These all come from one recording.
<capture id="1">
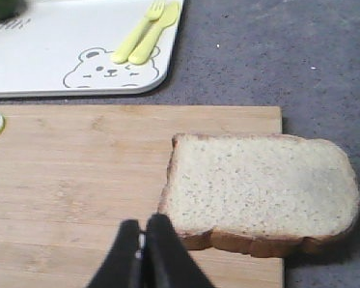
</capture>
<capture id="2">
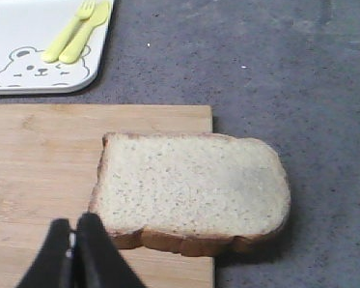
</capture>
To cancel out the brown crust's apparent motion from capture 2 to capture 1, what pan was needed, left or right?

right

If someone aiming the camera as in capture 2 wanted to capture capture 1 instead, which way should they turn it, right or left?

left

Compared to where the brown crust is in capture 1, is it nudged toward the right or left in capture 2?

left

